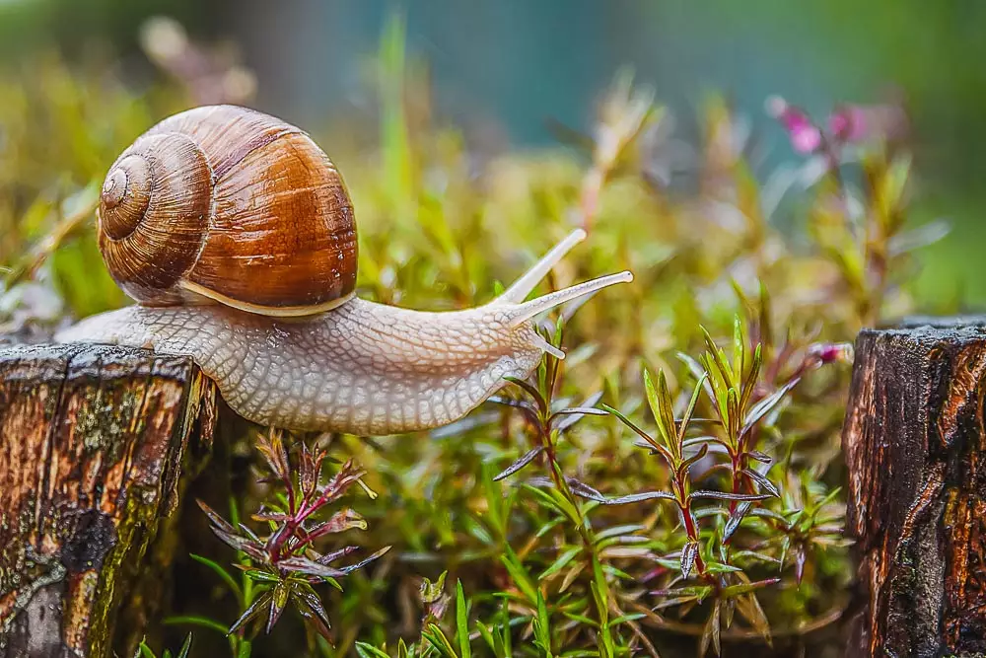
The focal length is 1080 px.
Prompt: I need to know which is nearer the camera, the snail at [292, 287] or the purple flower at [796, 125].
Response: the snail

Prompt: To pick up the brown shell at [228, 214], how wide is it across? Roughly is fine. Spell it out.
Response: four centimetres

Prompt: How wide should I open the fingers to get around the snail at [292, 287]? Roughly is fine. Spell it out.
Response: four centimetres

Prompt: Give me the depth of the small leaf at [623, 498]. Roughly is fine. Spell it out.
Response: fifteen centimetres

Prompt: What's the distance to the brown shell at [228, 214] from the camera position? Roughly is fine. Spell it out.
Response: sixteen centimetres

